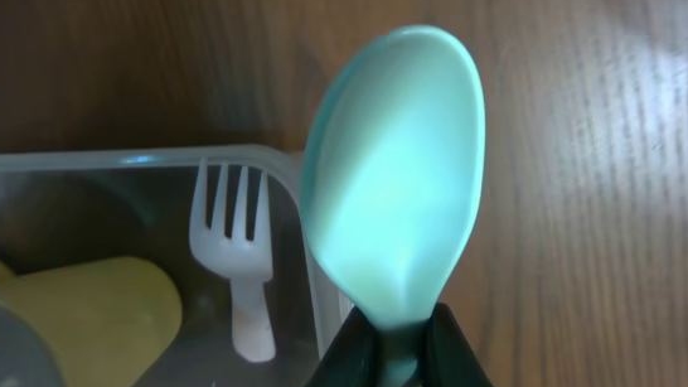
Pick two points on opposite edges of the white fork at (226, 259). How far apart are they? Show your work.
True span ≈ 3.9 cm
Opposite edges: (199, 261), (271, 258)
Apparent span = √((271 - 199)² + (261 - 258)²) = 72 px
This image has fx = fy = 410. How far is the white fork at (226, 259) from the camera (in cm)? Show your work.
Distance from the camera = focal length · true span / apparent span = 410 · 3.9 / 72 = 22.2 cm
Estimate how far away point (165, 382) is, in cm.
23.3
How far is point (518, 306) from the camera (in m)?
0.21
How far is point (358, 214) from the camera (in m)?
0.08
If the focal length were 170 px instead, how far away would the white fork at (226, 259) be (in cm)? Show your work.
Distance from the camera = focal length · true span / apparent span = 170 · 3.9 / 72 = 9.2 cm
